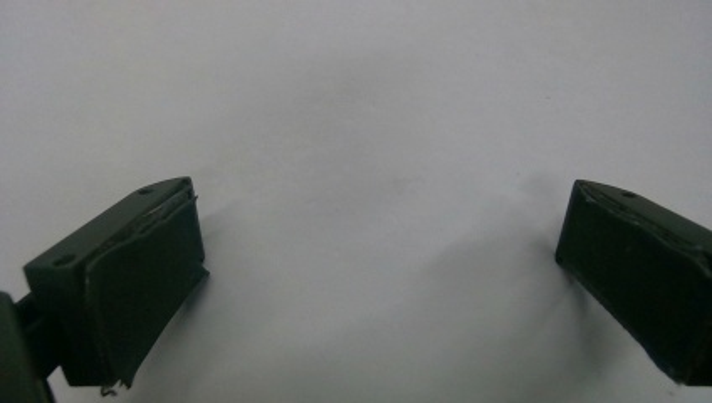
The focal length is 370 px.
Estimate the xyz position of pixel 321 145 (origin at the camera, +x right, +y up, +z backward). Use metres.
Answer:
(-0.013, 0.021, -0.136)

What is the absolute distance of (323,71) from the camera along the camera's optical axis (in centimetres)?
14.4

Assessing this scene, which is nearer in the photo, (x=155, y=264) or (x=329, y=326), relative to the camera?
(x=155, y=264)

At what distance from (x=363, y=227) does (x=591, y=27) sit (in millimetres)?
129

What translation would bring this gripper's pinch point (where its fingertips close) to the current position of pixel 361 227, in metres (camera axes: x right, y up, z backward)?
(-0.008, -0.007, -0.017)

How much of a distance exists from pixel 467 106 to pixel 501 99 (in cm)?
1.4

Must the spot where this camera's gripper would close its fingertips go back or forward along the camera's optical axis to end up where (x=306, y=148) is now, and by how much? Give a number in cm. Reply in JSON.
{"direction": "forward", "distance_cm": 2.4}

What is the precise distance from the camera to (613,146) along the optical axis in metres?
0.138

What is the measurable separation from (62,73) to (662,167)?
234 millimetres

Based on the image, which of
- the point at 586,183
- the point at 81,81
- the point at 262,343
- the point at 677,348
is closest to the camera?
the point at 677,348

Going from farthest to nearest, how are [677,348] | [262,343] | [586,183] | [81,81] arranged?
[81,81]
[262,343]
[586,183]
[677,348]

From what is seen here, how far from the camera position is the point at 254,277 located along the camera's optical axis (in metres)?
0.123

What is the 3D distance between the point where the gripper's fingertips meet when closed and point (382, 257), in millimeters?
23

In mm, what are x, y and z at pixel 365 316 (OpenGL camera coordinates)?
(3, -38, -121)

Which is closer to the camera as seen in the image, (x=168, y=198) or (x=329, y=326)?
(x=168, y=198)

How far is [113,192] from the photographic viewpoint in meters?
0.131

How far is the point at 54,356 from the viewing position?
6.1 centimetres

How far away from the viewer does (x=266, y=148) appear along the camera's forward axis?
0.444ft

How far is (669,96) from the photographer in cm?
14.4

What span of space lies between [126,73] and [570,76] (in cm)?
17.6

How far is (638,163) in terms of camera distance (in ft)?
0.447

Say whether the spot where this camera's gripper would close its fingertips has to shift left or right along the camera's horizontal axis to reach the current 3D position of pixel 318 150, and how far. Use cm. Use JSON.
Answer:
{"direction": "left", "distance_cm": 2.4}

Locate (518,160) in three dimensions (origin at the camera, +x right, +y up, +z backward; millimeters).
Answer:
(60, 15, -136)

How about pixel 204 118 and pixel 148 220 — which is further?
pixel 204 118

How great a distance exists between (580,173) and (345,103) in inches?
3.62

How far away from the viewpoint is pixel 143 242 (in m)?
0.072

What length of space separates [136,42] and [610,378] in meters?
0.212
